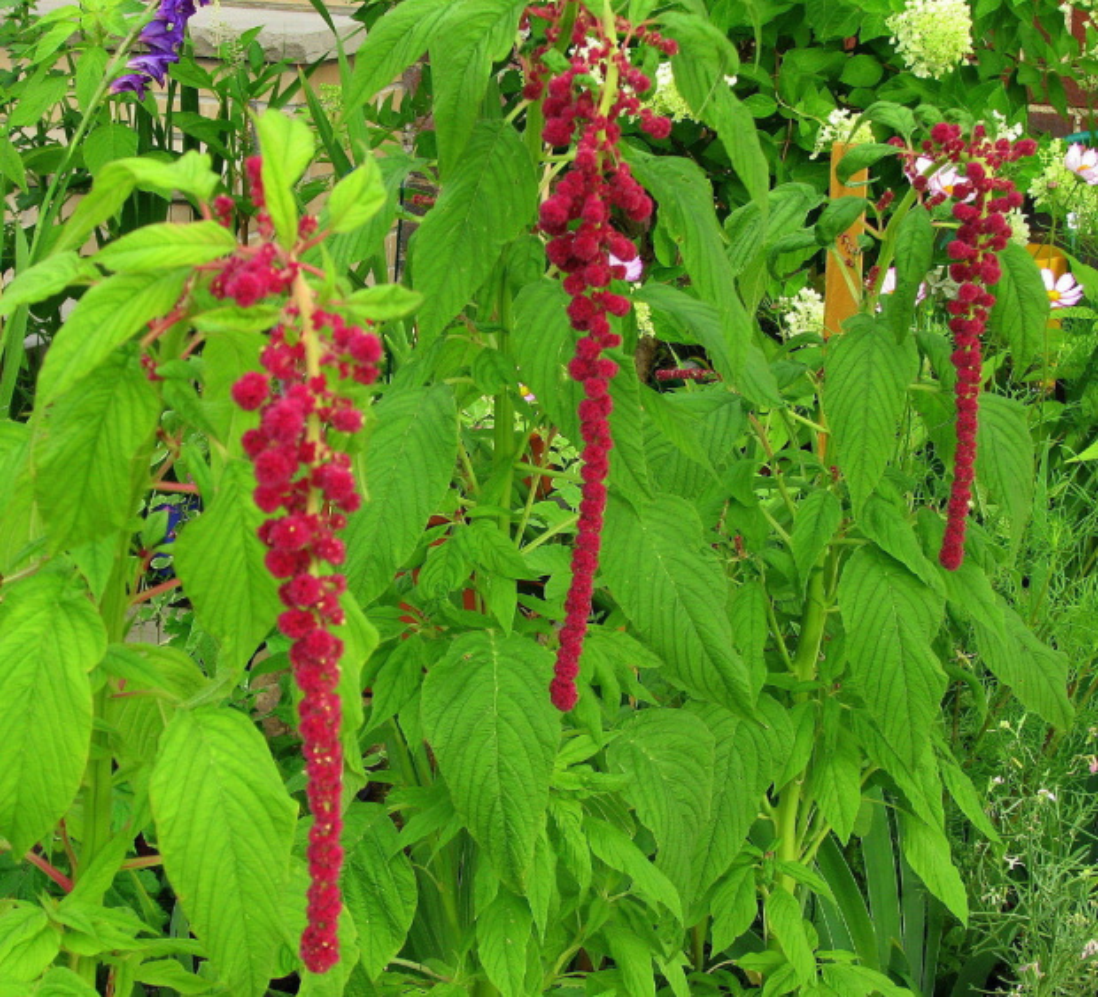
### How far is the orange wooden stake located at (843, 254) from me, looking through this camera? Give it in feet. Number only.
6.6

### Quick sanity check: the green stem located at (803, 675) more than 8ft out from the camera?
No.

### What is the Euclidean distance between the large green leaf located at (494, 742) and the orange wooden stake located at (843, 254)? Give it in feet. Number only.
2.8

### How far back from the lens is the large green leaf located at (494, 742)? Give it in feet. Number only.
4.4

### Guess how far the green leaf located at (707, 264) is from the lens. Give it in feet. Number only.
4.3

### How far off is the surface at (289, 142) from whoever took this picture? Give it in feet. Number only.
3.4

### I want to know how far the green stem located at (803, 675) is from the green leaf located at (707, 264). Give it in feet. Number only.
1.7

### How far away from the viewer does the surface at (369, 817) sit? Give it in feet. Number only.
4.8

